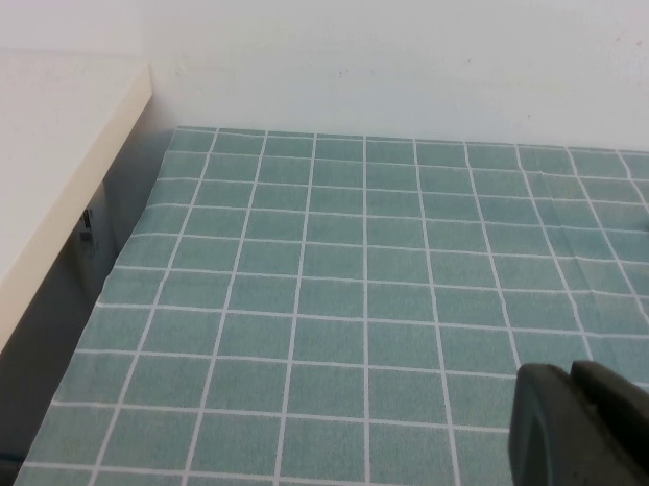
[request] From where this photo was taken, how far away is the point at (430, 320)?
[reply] about 16.9 inches
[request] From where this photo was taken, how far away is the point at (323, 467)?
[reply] about 13.4 inches
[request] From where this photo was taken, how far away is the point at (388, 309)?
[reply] about 17.2 inches
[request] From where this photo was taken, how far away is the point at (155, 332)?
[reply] about 16.2 inches
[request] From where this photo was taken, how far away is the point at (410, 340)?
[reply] about 16.3 inches
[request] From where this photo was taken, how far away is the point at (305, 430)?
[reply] about 14.1 inches
